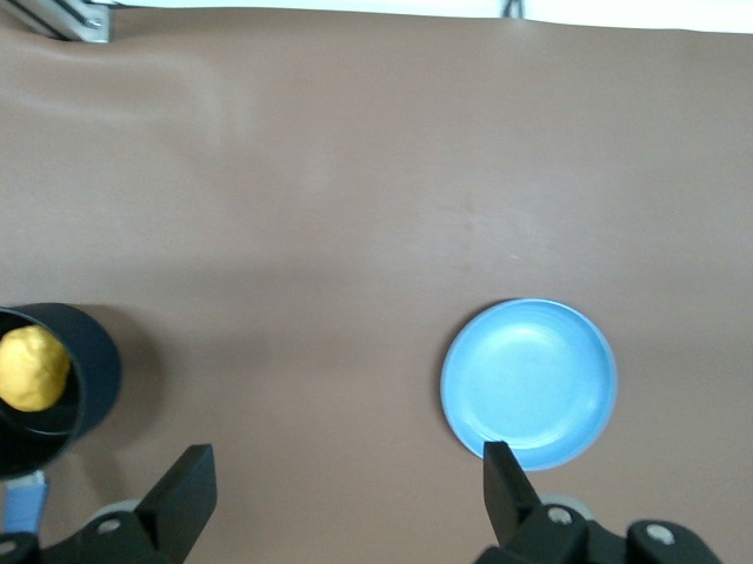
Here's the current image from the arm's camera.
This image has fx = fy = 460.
the plate located at x=530, y=370 L-R distance from jaws = 18.7 cm right
the plate located at x=530, y=370 along-axis distance ahead of gripper = 34.9 cm
